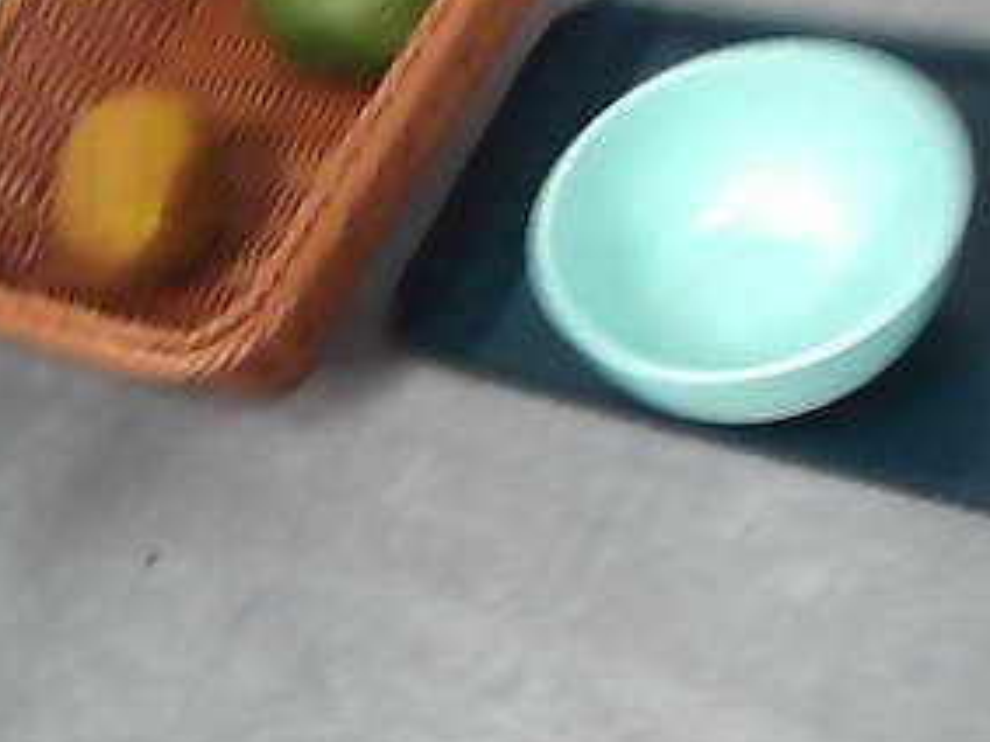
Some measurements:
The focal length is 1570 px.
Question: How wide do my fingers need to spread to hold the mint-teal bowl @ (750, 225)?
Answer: Roughly 12 centimetres

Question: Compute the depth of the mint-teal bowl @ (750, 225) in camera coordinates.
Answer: Roughly 49 centimetres

